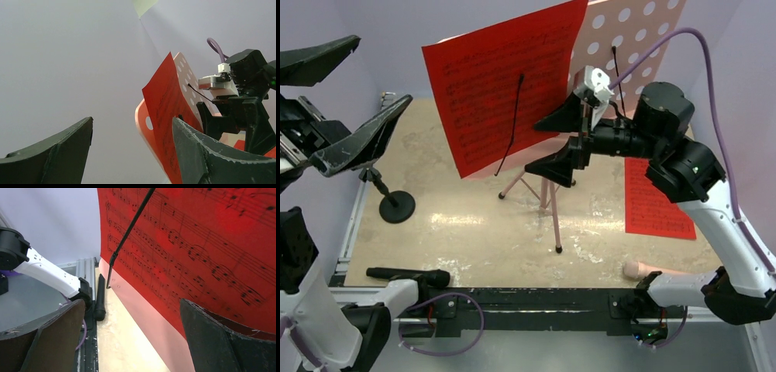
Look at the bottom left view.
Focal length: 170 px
- How far is it from the fingertips to the red sheet at x=197, y=245?
(A) 6 inches (B) 3 inches (C) 13 inches
- (B)
